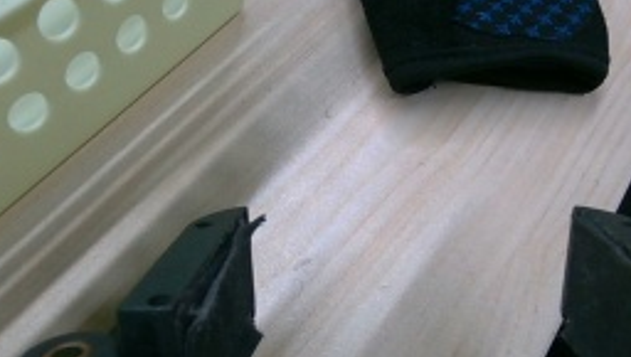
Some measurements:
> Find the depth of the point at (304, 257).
The camera is 13.1 cm from the point at (304, 257).
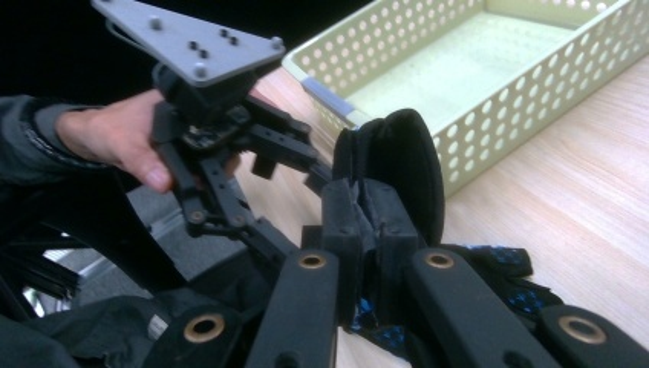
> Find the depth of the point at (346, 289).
The camera is 7.7 cm from the point at (346, 289).
